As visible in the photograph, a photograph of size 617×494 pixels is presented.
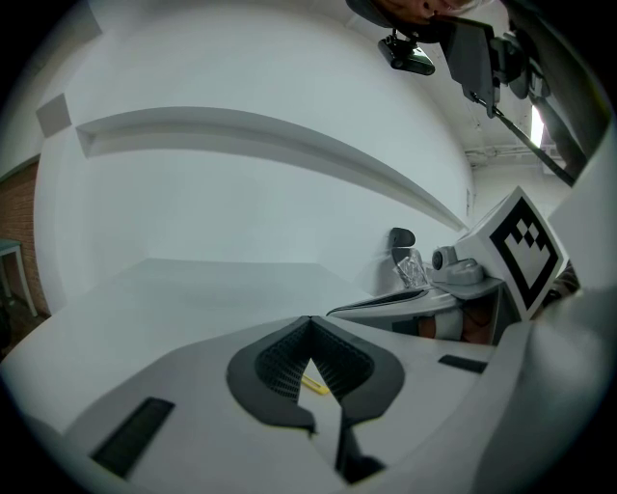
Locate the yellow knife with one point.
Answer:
[315, 387]

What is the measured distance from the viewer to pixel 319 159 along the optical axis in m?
0.77

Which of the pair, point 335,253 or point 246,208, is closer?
point 246,208

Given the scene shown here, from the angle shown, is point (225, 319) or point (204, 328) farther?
point (225, 319)

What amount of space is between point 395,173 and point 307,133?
685mm

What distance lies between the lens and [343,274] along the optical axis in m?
1.02

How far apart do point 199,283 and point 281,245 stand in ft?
1.49

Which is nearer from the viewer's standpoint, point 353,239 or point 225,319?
point 225,319

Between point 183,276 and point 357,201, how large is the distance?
40.48 inches

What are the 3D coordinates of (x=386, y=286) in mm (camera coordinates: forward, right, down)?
(1273, 741, 366)

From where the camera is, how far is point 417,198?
1.23 m

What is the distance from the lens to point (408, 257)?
3.488 feet

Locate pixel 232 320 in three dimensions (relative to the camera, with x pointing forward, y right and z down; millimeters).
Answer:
(307, -182, 176)

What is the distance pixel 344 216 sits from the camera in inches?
36.26

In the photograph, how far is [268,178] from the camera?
2.266 ft

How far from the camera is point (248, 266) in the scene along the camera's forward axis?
0.68m

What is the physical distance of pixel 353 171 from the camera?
34.45 inches

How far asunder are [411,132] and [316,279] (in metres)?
1.40
